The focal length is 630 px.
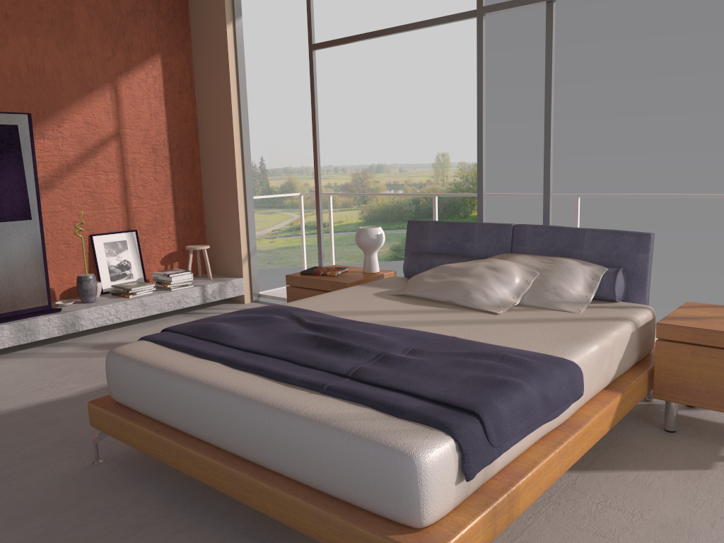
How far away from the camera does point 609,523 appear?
2.37m

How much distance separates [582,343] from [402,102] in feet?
70.8

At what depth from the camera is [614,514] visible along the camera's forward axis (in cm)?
243

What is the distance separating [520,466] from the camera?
219 centimetres

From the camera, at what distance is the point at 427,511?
70.9 inches

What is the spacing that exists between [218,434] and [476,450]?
994 millimetres

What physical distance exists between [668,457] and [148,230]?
4.98 meters

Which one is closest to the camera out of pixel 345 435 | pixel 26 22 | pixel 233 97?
pixel 345 435

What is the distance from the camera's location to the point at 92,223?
5.75 metres

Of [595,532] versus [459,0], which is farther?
[459,0]

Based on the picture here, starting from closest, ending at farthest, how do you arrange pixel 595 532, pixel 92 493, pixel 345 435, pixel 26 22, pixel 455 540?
pixel 455 540 → pixel 345 435 → pixel 595 532 → pixel 92 493 → pixel 26 22

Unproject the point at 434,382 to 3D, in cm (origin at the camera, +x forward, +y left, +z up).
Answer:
(222, -26, -39)

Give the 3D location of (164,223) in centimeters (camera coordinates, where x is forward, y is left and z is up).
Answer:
(631, 199, 48)

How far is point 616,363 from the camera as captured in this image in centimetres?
292

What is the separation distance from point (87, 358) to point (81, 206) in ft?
5.36

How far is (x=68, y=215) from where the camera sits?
5.57m

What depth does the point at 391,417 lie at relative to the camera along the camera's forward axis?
201cm

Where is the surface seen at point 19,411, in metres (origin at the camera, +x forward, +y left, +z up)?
(3.69, 2.02, -0.83)

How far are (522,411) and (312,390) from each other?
0.74 meters

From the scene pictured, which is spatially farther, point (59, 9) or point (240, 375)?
point (59, 9)

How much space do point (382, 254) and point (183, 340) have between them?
21.2 meters

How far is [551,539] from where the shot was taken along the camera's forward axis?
7.49 feet

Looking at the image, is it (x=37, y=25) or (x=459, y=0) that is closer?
(x=37, y=25)
